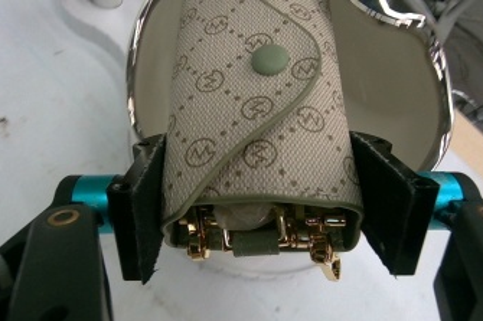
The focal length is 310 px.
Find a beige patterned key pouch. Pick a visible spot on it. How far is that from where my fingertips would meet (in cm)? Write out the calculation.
Where the fingertips would meet: at (257, 190), depth ≈ 11.2 cm
Beige patterned key pouch: at (260, 153), depth ≈ 8.2 cm
Forward = object depth − fingertip depth = 8.2 − 11.2 = -3.0 cm
Right of the fingertips ≈ -0.2 cm
Down from the fingertips ≈ -1.2 cm
Straight-line distance = √(forward² + right² + down²) = √((-3.0)² + (-0.2)² + (-1.2)²) = 3.2 cm
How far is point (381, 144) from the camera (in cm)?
9.1
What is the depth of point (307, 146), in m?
0.083
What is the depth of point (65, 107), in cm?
18.9
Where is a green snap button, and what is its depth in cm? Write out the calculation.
Pixel: (270, 56)
Edge pixels: (251, 60), (287, 60)
Apparent size = 287 − 251 = 36 px
True size ≈ 1.0 cm
Distance from the camera = focal length × true size / apparent size = 310 × 1.0 / 36 = 8.6 cm
